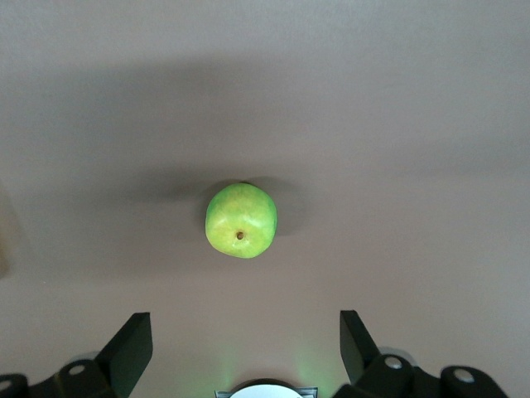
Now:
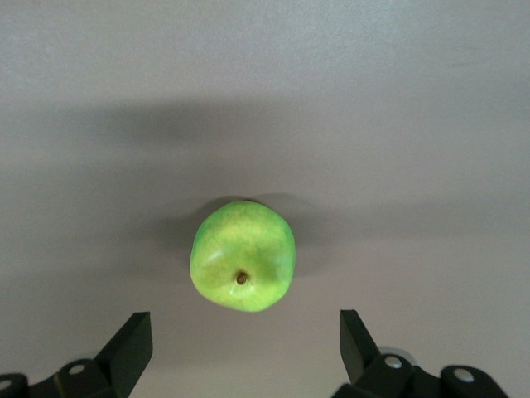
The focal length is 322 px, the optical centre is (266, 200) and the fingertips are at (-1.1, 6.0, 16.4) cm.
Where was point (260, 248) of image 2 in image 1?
[252, 216]
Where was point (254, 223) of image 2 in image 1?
[248, 199]
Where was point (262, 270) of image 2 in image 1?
[254, 230]
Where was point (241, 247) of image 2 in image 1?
[239, 215]
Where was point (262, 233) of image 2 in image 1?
[253, 206]
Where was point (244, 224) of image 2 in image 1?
[241, 200]
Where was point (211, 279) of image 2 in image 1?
[220, 236]
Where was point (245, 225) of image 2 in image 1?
[241, 200]
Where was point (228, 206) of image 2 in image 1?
[229, 187]
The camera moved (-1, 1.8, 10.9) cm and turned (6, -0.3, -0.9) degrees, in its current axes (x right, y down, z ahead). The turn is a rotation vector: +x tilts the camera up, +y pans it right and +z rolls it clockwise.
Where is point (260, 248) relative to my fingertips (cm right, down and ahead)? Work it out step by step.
Match in image 1: (252, 216)
Lens distortion: small
With the camera's turn undone = (252, 216) rotated by (-6, 0.3, 0.9) degrees = (253, 250)
Shift in x = 253 - 260 = -7 px, too small to triangulate
Estimated depth ≈ 21.2 cm
Right of the camera = (x - centre x) · depth / focal length = (260 - 266) · 21.2 / 322 = -0.4 cm
Down from the camera = (y - centre y) · depth / focal length = (248 - 200) · 21.2 / 322 = 3.2 cm
Offset = (right, down, depth) - fingertips = (-0.4, 3.2, 21.2) - (-1.1, 6.0, 16.4) = (0.7, -2.8, 4.8) cm
Is that point where the fingertips would close? no
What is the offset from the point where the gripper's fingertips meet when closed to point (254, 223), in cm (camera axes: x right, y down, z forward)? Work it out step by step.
Match in image 1: (248, 199)
Lens distortion: small
With the camera's turn undone = (248, 199) rotated by (-6, 0.3, 0.9) degrees = (249, 233)
Shift in y = 233 - 223 = 10 px
Pixels from centre = 233 - 200 = 33 px
Depth = (focal length · move down - pixels from centre · move ahead) / shift = (322 · 1.8 - 33 · 10.9) / 10 = (579.6 - 359.7) / 10 = 219.9 / 10 = 22.0 cm
Right of the camera = (x - centre x) · depth / focal length = (254 - 266) · 22.0 / 322 = -0.8 cm
Down from the camera = (y - centre y) · depth / focal length = (223 - 200) · 22.0 / 322 = 1.6 cm
Offset = (right, down, depth) - fingertips = (-0.8, 1.6, 22.0) - (-1.1, 6.0, 16.4) = (0.3, -4.4, 5.6) cm
Is that point where the fingertips would close? no
